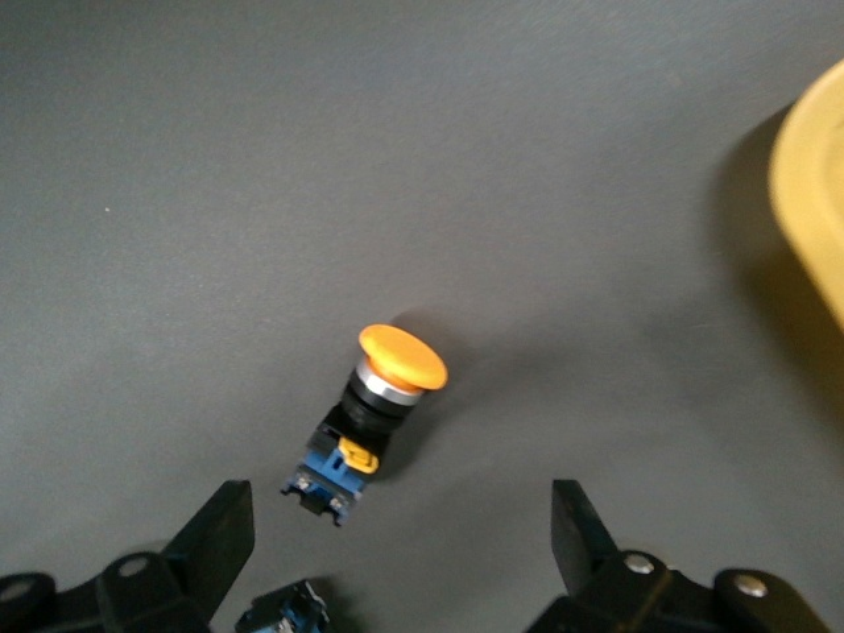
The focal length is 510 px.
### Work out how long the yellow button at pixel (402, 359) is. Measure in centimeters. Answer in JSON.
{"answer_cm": 3.9}

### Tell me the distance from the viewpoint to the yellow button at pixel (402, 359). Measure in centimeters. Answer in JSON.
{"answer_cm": 20.0}

